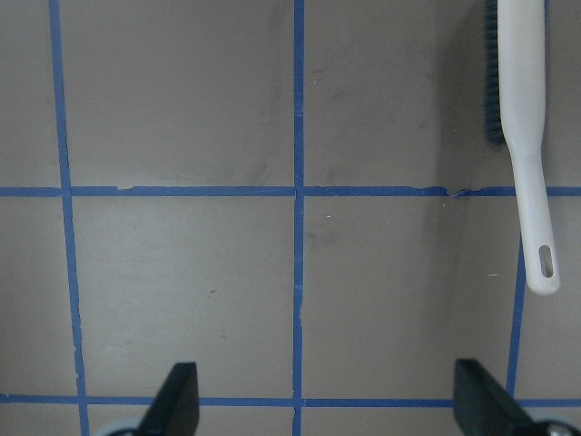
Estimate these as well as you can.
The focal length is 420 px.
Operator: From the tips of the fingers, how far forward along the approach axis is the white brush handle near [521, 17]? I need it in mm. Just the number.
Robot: 218
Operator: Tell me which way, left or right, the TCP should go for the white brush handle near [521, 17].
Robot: right
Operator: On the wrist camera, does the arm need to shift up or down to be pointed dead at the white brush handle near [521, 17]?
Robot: up
